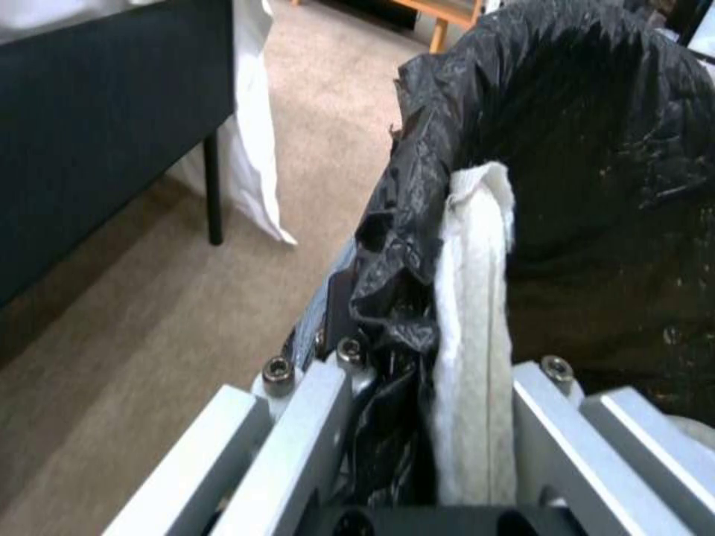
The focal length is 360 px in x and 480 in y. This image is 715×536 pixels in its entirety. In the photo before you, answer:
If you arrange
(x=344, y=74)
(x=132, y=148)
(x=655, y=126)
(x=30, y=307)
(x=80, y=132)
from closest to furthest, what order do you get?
(x=655, y=126), (x=80, y=132), (x=132, y=148), (x=30, y=307), (x=344, y=74)

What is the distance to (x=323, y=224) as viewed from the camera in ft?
2.574

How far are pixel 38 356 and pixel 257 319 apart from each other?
0.290 m

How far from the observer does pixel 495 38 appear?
118mm

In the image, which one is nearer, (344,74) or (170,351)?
(170,351)

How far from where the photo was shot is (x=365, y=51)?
5.046 ft

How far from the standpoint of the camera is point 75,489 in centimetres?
40.7

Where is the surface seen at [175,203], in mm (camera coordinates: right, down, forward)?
(-366, -97, 731)

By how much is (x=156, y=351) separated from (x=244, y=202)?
27.5 cm

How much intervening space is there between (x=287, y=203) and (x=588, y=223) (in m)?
0.679

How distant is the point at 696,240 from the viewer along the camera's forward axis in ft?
0.562

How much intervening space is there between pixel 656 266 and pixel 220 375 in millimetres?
503

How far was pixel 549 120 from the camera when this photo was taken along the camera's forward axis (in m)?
0.157

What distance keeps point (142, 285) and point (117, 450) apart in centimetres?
21.9

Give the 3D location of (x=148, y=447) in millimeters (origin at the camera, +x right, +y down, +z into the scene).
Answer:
(-259, 166, 450)

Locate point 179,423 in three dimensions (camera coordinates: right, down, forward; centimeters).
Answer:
(-23.2, 15.2, 47.5)

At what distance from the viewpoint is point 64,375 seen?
0.481 m

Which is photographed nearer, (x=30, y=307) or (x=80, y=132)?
(x=80, y=132)

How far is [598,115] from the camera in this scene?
158 millimetres

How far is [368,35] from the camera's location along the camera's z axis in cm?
168.3

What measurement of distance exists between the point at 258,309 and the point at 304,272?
4.27 inches

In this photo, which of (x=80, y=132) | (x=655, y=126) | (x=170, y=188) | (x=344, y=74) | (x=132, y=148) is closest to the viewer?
(x=655, y=126)

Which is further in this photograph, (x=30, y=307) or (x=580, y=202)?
(x=30, y=307)
